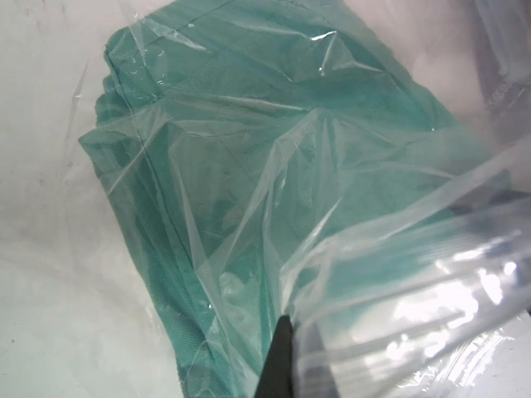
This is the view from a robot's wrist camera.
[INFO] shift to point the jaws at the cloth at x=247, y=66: Left: 44 millimeters, up: 50 millimeters
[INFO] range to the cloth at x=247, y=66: 249 millimeters
